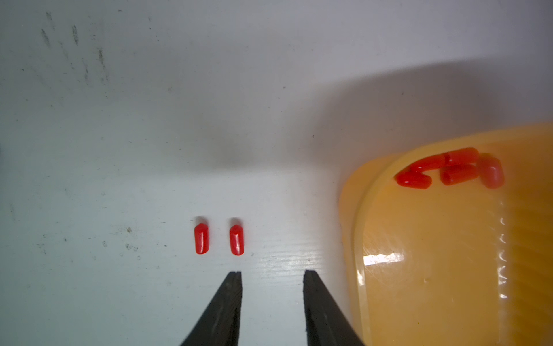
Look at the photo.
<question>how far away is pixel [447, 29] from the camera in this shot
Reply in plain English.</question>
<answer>It's about 15.3 cm away.</answer>
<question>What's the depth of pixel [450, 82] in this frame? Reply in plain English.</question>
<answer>15.7 cm, roughly.</answer>
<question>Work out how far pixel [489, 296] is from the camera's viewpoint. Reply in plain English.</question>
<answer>It's 17.3 cm away.</answer>
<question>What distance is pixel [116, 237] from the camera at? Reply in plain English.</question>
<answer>The camera is 17.9 cm from pixel [116, 237].</answer>
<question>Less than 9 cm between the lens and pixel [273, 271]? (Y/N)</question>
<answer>N</answer>
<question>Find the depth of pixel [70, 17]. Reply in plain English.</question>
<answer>Its depth is about 15.9 cm.</answer>
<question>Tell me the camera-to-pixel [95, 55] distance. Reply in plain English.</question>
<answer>The depth is 16.2 cm.</answer>
